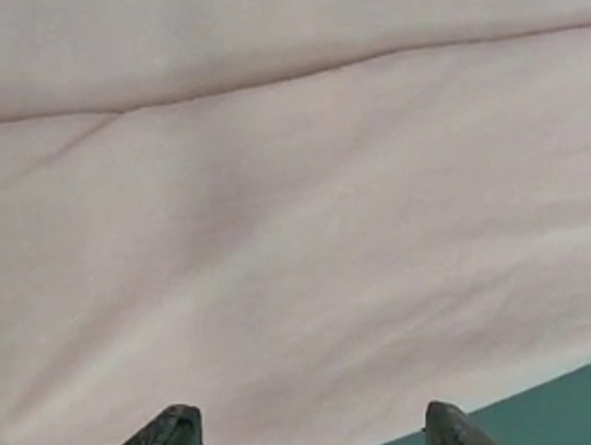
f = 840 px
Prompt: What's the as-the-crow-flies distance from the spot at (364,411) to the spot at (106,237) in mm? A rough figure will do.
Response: 98

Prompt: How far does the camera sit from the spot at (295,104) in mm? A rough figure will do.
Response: 245

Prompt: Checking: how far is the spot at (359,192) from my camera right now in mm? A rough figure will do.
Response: 255

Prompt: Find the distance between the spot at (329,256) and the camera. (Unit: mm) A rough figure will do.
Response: 254

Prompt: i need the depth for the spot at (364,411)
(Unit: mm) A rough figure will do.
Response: 265

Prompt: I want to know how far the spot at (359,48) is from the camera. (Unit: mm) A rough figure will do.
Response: 252

